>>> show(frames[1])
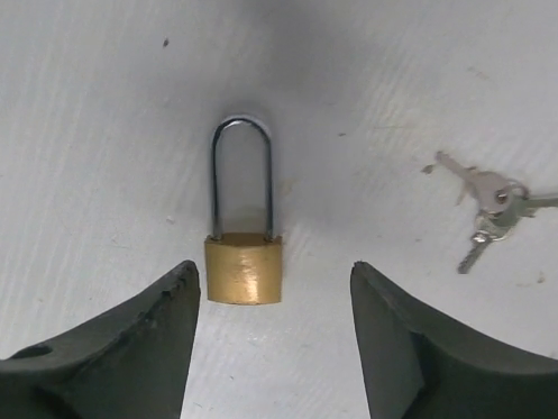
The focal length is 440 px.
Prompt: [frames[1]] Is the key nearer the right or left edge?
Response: right

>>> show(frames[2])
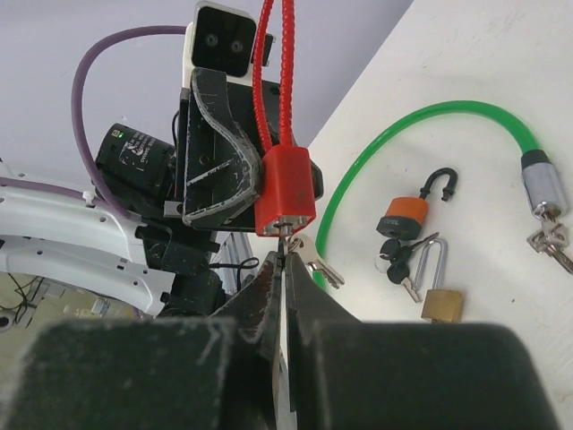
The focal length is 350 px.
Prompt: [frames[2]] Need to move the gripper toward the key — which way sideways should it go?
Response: right

